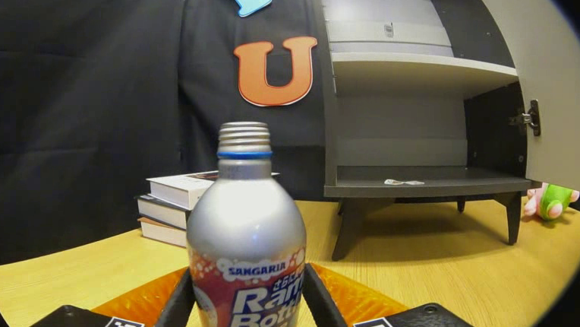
How far back from the lens is the spot at pixel (360, 170) in centimetres? Reply in plain English. The camera depth at the spot at pixel (360, 170) is 47.5 centimeters.
For this image, determine the depth of the spot at pixel (101, 94). I need it in centimetres. Reply in plain English. The spot at pixel (101, 94) has a depth from the camera of 58.4 centimeters.
Which has the lower depth value, the spot at pixel (167, 304) or the spot at pixel (404, 3)? Reply in plain English. Of the spot at pixel (167, 304) and the spot at pixel (404, 3), the camera is closer to the spot at pixel (167, 304).
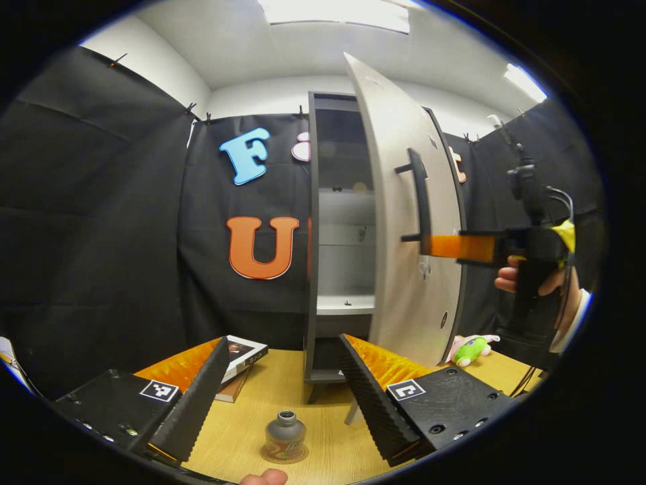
How far back from the lens is the spot at pixel (263, 347) in centimetres? Reply in plain English. The camera depth at the spot at pixel (263, 347) is 58.3 centimeters.
For this image, determine the depth of the spot at pixel (260, 384). I need it in centimetres. Reply in plain English. The spot at pixel (260, 384) has a depth from the camera of 49.1 centimeters.
Which has the lower depth value, the spot at pixel (212, 155) or the spot at pixel (331, 162)? Reply in plain English. Of the spot at pixel (212, 155) and the spot at pixel (331, 162), the camera is closer to the spot at pixel (331, 162).
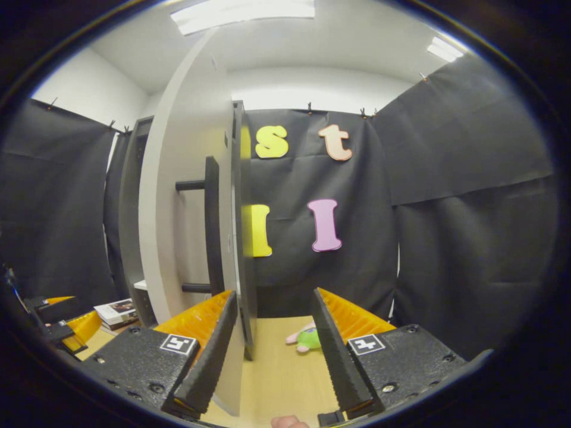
How far back from the lens is the spot at pixel (365, 288) in centimetres? Reply in plain English. The camera depth at the spot at pixel (365, 288) is 104.3 centimeters.
For this image, determine the depth of the spot at pixel (353, 153). I need it in centimetres. Reply in plain English. The spot at pixel (353, 153) has a depth from the camera of 114.1 centimeters.
